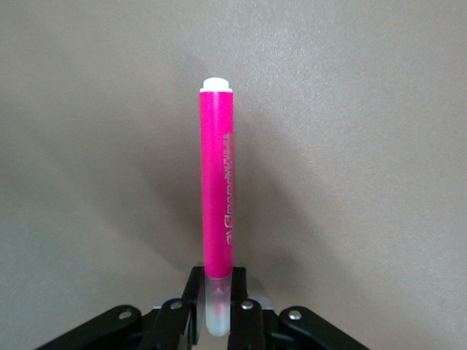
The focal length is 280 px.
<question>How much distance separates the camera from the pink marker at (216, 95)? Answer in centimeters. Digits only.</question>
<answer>11.7</answer>
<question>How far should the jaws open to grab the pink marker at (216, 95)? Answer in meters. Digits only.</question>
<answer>0.015</answer>
